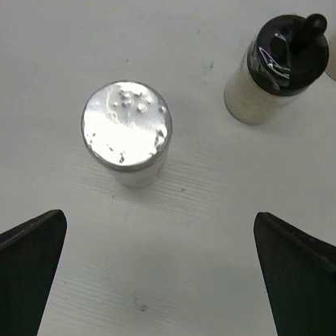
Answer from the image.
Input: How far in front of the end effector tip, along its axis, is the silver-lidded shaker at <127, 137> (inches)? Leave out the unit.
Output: 2.5
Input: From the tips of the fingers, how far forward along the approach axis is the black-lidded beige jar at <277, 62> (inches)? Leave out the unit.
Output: 5.8
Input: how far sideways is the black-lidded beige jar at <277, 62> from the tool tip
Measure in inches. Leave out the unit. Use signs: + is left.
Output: -3.5
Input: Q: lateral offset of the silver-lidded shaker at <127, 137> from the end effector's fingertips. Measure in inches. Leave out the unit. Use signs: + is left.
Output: 0.8
